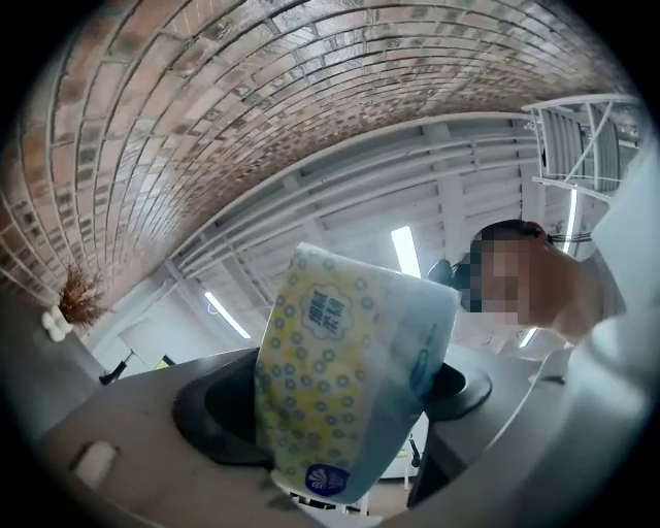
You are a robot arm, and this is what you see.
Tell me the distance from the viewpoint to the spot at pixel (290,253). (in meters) about 2.102 m
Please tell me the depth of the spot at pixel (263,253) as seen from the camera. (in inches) about 85.0 in
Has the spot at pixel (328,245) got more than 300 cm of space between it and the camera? no
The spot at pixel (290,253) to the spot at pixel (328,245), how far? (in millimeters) about 571 mm
